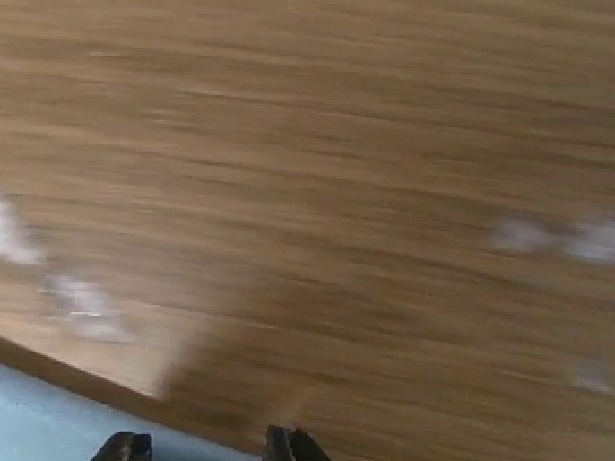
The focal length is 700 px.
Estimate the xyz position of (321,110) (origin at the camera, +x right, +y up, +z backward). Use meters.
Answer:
(0.002, 0.015, -0.089)

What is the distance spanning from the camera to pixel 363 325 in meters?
0.093

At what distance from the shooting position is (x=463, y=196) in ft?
0.294

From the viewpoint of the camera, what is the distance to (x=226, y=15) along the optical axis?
0.290ft

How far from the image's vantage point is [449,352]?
0.305ft

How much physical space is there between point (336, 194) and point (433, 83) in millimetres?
18

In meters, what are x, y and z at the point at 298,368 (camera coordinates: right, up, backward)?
(-0.001, -0.019, -0.095)

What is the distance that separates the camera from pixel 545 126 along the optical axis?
0.288 ft

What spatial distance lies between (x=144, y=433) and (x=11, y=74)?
0.054 metres

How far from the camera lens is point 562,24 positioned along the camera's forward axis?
8.6 centimetres

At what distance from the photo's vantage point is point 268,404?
96mm

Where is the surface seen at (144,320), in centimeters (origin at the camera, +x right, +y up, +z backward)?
(-2.3, -1.3, -9.6)

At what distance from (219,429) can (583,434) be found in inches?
1.85

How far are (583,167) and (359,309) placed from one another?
0.032m

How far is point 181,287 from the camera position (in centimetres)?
9.5

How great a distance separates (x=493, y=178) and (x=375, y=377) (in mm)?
29

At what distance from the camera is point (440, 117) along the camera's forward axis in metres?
0.088

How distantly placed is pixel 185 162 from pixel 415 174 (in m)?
0.029
